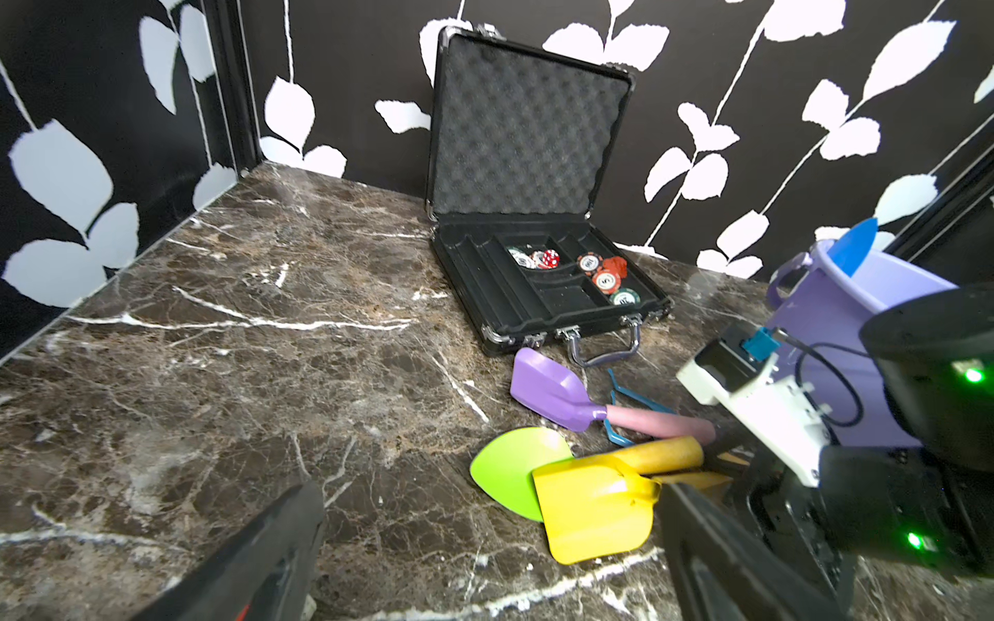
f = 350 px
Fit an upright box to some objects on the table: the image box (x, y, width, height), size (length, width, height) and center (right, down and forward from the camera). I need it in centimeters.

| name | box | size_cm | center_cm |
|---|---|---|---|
| green toy shovel | [470, 427, 103, 95] | [7.0, 6.3, 1.5] | [2.1, 11.8, 29.2] |

